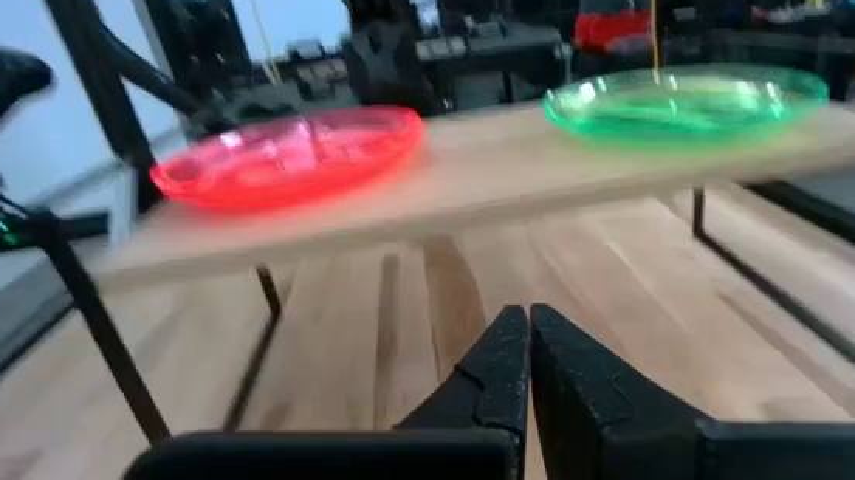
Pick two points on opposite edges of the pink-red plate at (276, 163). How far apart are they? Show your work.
Physical size ≈ 14.3 cm
Edges: (160, 188), (422, 133)
Apparent size = √((422 - 160)² + (188 - 133)²) = 268 px
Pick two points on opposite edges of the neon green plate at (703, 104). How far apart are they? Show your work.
Physical size ≈ 15.1 cm
Edges: (546, 112), (826, 97)
Apparent size = √((826 - 546)² + (112 - 97)²) = 280 px
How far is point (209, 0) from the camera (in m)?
2.777
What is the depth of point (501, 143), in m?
0.310
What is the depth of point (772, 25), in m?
2.146
